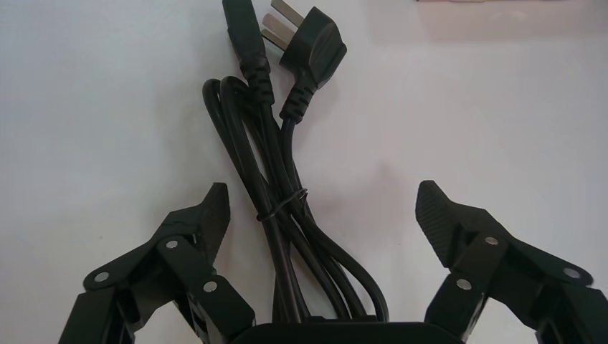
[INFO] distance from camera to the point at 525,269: 0.096 m.
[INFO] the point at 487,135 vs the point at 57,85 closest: The point at 57,85.
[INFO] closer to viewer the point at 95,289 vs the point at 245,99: The point at 95,289.
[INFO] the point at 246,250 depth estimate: 0.155 m.
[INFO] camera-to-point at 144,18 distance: 0.151 m.
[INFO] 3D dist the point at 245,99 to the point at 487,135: 0.164 m.
